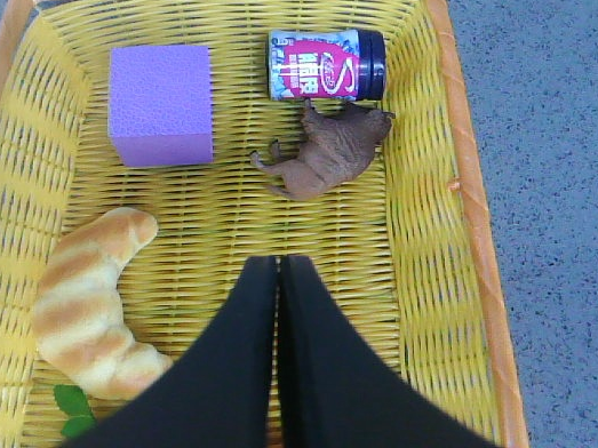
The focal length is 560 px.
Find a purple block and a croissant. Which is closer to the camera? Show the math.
Purple block: pixel (160, 104), depth ≈ 34.0 cm
Croissant: pixel (84, 336), depth ≈ 30.8 cm
Compare the depths: 30.8 < 34.0
Closer to the camera: croissant
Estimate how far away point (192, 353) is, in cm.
7.5
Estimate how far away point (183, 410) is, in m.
0.062
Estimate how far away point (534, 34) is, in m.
0.441
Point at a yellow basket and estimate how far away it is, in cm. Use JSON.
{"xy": [397, 241], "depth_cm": 36.1}
